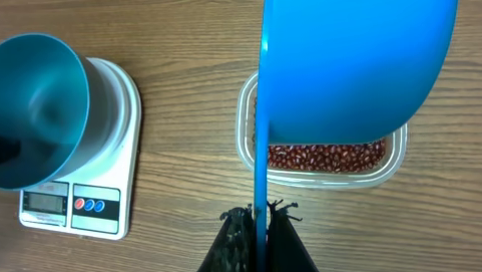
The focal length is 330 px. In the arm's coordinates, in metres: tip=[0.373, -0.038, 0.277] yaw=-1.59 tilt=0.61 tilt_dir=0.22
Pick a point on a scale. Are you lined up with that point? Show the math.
Scale: pixel (76, 204)
Spot straight below the gripper: (305, 181)
Gap right in the picture ≈ -0.285 m
Gap up in the picture ≈ -0.036 m
Picture right, in the arm's axes = (cos(yaw), sin(yaw)) = (cos(-1.59), sin(-1.59)) = (-0.019, -1.000)
Picture up, in the arm's axes = (-sin(yaw), cos(yaw)) = (1.000, -0.019)
Move = gap right * picture right + gap up * picture up = -0.285 * (-0.019, -1.000) + (-0.036) * (1.000, -0.019) = (-0.031, 0.286) m
New position = tip + move = (0.373, -0.038) + (-0.031, 0.286) = (0.342, 0.248) m
Length of the move = sqrt((-0.031)^2 + 0.286^2) = 0.288 m
Lined up (within 0.02 m)? 0.288 >= 0.02, so no
